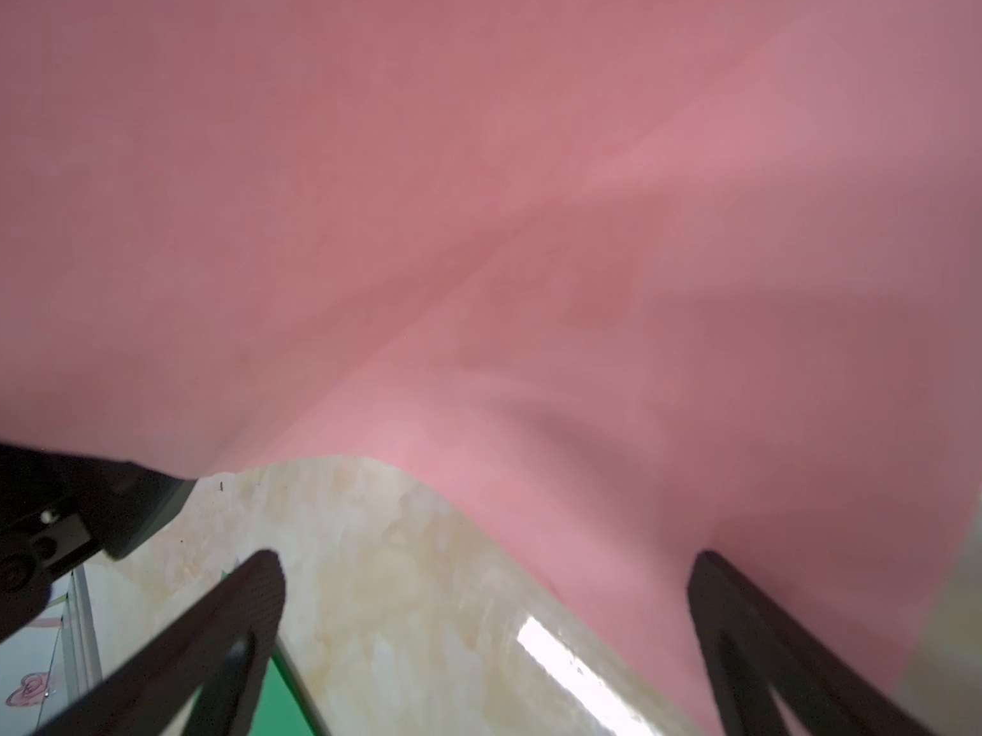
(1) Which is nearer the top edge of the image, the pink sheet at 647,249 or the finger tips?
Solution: The pink sheet at 647,249
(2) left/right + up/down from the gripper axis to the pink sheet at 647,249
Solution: Right by 0.041 meters, then up by 0.058 meters
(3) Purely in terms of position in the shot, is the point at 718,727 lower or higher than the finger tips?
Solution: Lower
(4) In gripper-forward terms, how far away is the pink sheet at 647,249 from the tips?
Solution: Roughly 0.047 meters
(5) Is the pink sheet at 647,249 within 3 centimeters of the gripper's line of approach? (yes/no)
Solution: No
